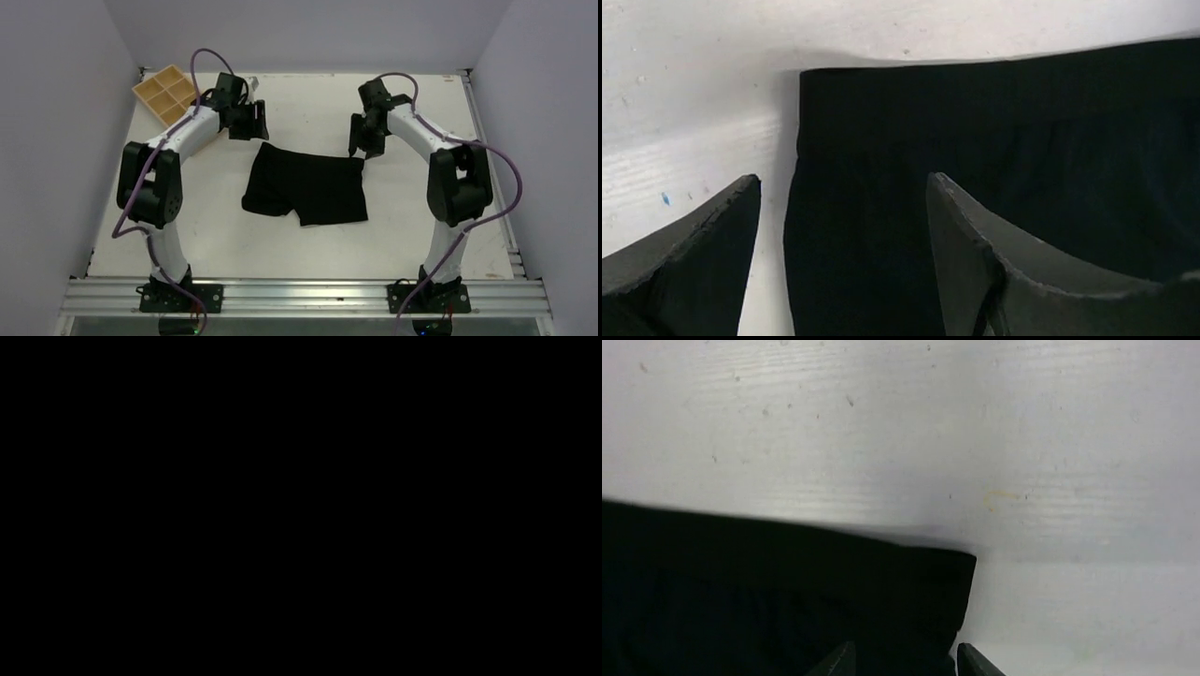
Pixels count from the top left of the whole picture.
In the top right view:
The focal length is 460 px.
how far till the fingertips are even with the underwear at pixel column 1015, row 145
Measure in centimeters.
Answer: 7.5 cm
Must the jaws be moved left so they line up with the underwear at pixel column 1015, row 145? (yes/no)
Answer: no
